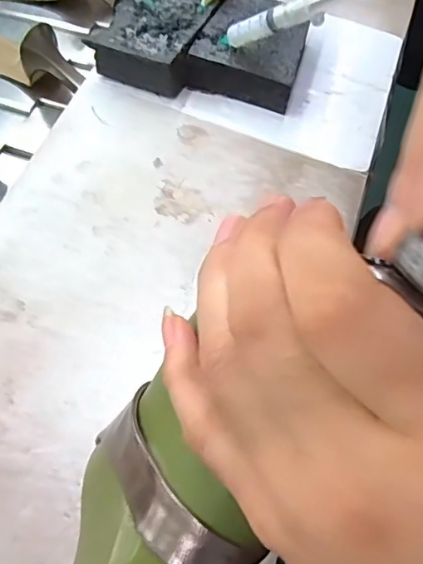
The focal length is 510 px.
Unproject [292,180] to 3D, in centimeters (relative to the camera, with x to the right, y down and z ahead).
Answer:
(6.1, -7.6, 37.9)

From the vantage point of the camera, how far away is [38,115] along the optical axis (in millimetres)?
497

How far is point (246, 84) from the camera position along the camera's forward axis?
0.40m

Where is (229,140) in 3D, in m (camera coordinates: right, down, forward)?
(0.015, -0.112, 0.399)

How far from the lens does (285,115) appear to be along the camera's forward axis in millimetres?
412

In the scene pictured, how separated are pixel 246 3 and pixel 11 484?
1.334ft

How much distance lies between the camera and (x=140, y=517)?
182mm

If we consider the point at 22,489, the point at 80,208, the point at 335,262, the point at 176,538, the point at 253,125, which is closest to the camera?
the point at 335,262

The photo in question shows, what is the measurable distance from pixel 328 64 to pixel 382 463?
1.335 ft

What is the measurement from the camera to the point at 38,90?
0.50 metres

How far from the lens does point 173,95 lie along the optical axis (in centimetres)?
42.0

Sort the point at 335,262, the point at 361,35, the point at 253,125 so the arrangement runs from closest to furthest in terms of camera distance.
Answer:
the point at 335,262 < the point at 253,125 < the point at 361,35

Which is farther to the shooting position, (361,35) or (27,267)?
(361,35)

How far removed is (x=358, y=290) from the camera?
11.3 centimetres

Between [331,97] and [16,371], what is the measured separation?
0.33m

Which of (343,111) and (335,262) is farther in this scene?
(343,111)

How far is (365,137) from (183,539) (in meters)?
0.33

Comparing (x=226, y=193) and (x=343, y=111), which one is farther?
(x=343, y=111)

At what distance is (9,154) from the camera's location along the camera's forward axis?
46.7 cm

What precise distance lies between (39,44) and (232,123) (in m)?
0.20

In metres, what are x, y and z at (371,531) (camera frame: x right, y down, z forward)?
(0.036, 0.056, 0.117)

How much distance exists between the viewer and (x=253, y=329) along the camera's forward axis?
12.8cm

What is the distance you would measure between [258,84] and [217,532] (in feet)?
1.08
